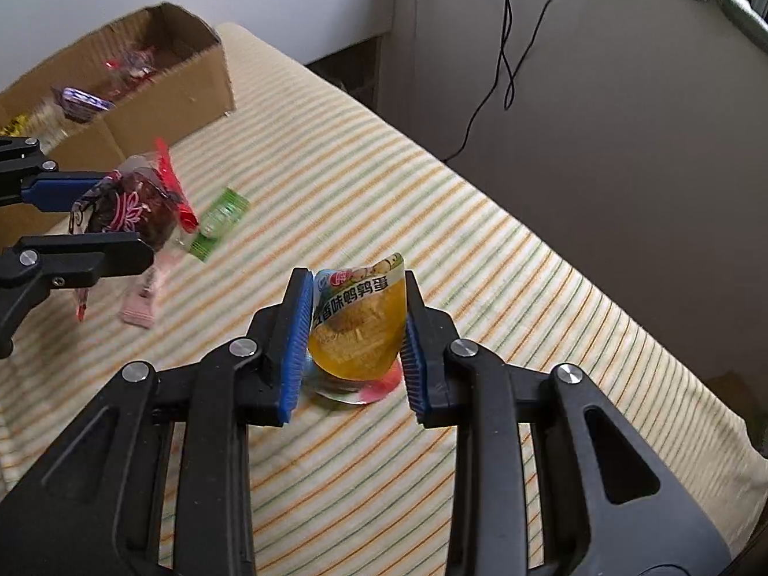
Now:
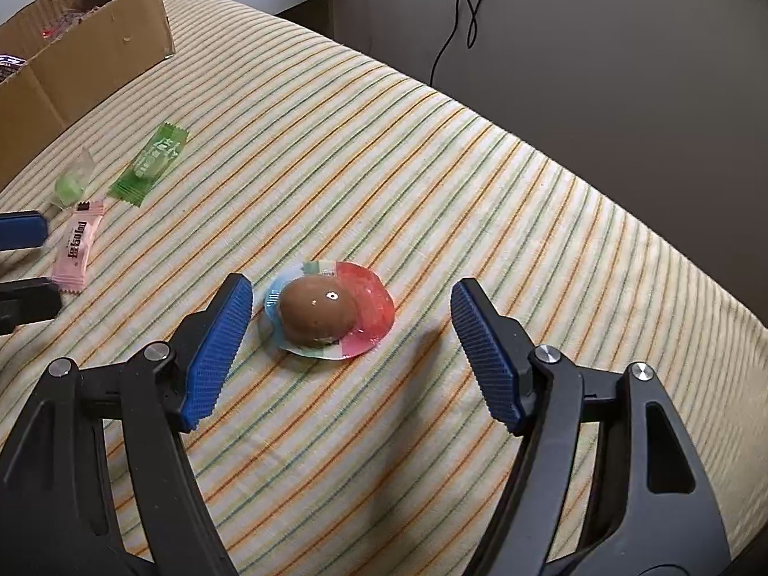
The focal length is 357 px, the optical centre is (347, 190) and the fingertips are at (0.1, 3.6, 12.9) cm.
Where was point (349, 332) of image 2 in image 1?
[366, 384]
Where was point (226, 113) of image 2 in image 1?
[283, 186]
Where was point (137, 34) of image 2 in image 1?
[203, 95]
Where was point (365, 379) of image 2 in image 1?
[373, 420]
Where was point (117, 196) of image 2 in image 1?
[185, 249]
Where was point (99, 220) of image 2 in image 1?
[168, 267]
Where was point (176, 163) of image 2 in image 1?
[237, 228]
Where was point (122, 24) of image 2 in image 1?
[189, 85]
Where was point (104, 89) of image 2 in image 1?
[167, 138]
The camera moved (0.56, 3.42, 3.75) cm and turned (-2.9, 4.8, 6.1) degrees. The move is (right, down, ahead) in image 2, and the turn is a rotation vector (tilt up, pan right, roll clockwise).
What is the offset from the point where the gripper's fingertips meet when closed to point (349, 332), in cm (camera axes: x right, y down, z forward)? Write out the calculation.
Same point in image 1: (366, 384)
Lens distortion: too large to triangulate
Depth: about 11.6 cm
Right of the camera: about 0.0 cm
Down from the camera: about 4.9 cm
Offset = (right, down, depth) - fingertips = (0.0, 4.9, 11.6) - (0.1, 3.6, 12.9) = (-0.1, 1.3, -1.3) cm
Between the fingers? yes
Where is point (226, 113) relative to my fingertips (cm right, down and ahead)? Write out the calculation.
Same point in image 1: (283, 186)
Lens distortion: too large to triangulate
Depth: about 18.6 cm
Right of the camera: about -6.7 cm
Down from the camera: about -4.3 cm
Offset = (right, down, depth) - fingertips = (-6.7, -4.3, 18.6) - (0.1, 3.6, 12.9) = (-6.8, -7.9, 5.7) cm
Between the fingers? no
